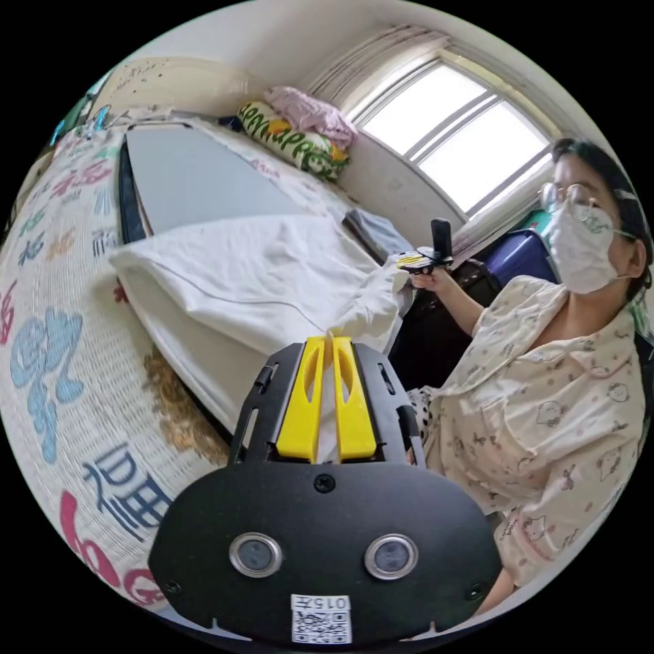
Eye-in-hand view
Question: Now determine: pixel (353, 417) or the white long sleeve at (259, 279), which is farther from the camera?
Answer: the white long sleeve at (259, 279)

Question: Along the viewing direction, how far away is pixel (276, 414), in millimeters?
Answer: 72 millimeters

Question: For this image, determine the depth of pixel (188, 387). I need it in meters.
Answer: 0.202 meters

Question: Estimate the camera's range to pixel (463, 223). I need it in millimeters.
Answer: 1357 millimeters

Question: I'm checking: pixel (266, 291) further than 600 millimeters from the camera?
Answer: no

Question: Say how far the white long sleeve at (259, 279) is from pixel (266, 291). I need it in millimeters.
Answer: 31 millimeters

